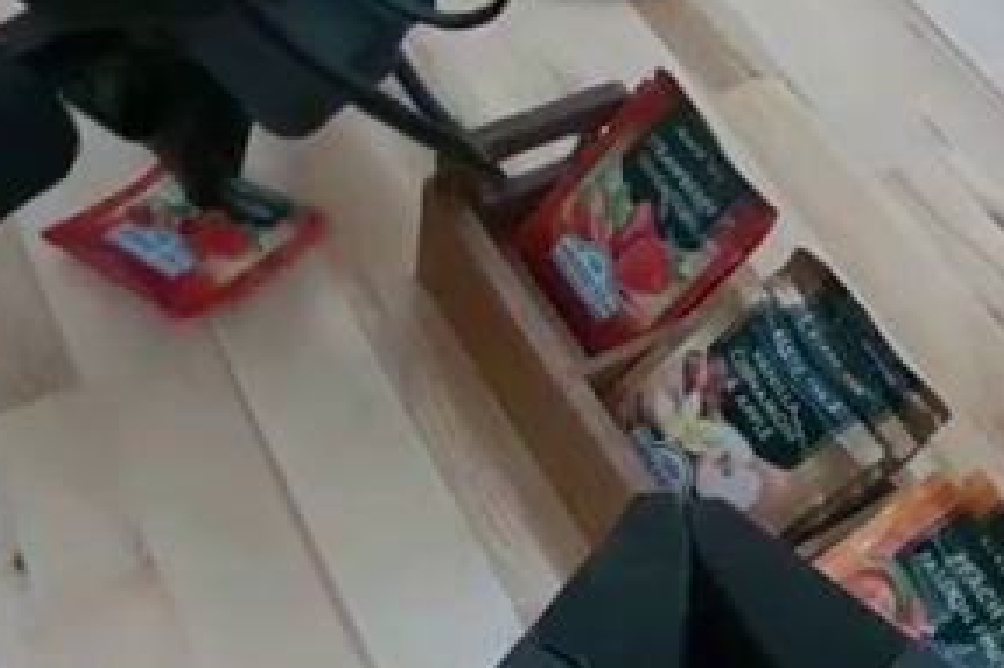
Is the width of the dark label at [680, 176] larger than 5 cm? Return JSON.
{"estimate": false}
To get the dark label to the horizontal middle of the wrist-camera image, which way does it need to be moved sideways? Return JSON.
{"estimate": "left"}
